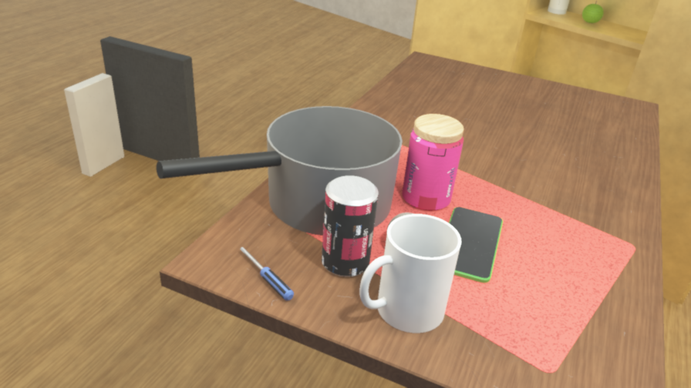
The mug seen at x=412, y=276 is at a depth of 0.635m.
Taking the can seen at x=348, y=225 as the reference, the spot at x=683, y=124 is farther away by 0.984m.
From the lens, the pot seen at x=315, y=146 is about 0.958m away.
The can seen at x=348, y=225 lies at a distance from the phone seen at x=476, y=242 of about 0.223m.
